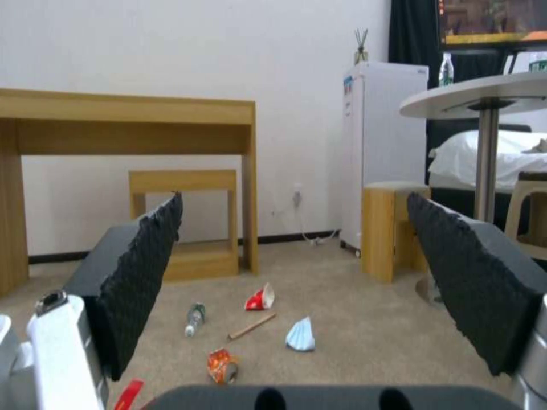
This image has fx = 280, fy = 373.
The actual distance between pixel <207, 162> and pixel <297, 105> is close to 0.81 m.
Of pixel <308, 216> and pixel <289, 293>, the camera is farther from pixel <308, 216>.
The distance from the camera to pixel <420, 283> comes out to 1.47 m.
Relative to the camera, pixel <276, 286> sits at a depth of 1.44 m.
